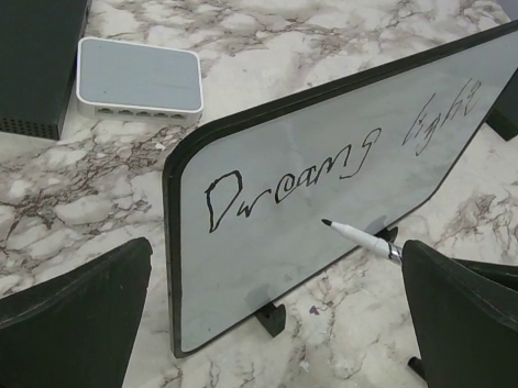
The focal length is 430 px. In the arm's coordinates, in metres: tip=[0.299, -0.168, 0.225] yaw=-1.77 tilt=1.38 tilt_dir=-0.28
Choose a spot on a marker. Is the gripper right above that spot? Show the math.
Marker: pixel (381, 247)
Where the gripper would land: (196, 326)
Gap right in the image ≈ 0.090 m
Gap up in the image ≈ 0.038 m
Image right, in the arm's axes = (cos(yaw), sin(yaw)) = (cos(-1.77), sin(-1.77)) = (-0.198, -0.980)
Image up, in the arm's axes = (-sin(yaw), cos(yaw)) = (0.980, -0.198)
Move = gap right × image right + gap up × image up = 0.090 × (-0.198, -0.980) + 0.038 × (0.980, -0.198) = (0.019, -0.096) m
Target = tip + move = (0.299, -0.168) + (0.019, -0.096) = (0.318, -0.264) m
Length of the move = √(0.019² + (-0.096)²) = 0.098 m
Lined up (within 0.02 m)? 0.098 ≥ 0.02, so no
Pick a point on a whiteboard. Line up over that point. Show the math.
Whiteboard: pixel (353, 151)
Where the gripper would land: (196, 326)
Gap right in the image ≈ 0.060 m
Gap up in the image ≈ 0.081 m
Image right, in the arm's axes = (cos(yaw), sin(yaw)) = (cos(-1.77), sin(-1.77)) = (-0.198, -0.980)
Image up, in the arm's axes = (-sin(yaw), cos(yaw)) = (0.980, -0.198)
Move = gap right × image right + gap up × image up = 0.060 × (-0.198, -0.980) + 0.081 × (0.980, -0.198) = (0.068, -0.075) m
Target = tip + move = (0.299, -0.168) + (0.068, -0.075) = (0.367, -0.243) m
Length of the move = √(0.068² + (-0.075)²) = 0.101 m
Lined up before the move (within 0.02 m)? 0.101 ≥ 0.02, so no
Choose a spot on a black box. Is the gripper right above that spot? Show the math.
Black box: pixel (13, 13)
Where the gripper would land: (196, 326)
Gap right in the image ≈ -0.168 m
Gap up in the image ≈ 0.239 m
Image right, in the arm's axes = (cos(yaw), sin(yaw)) = (cos(-1.77), sin(-1.77)) = (-0.198, -0.980)
Image up, in the arm's axes = (-sin(yaw), cos(yaw)) = (0.980, -0.198)
Move = gap right × image right + gap up × image up = -0.168 × (-0.198, -0.980) + 0.239 × (0.980, -0.198) = (0.267, 0.117) m
Target = tip + move = (0.299, -0.168) + (0.267, 0.117) = (0.566, -0.051) m
Length of the move = √(0.267² + 0.117²) = 0.292 m
Lined up (within 0.02 m)? 0.292 ≥ 0.02, so no
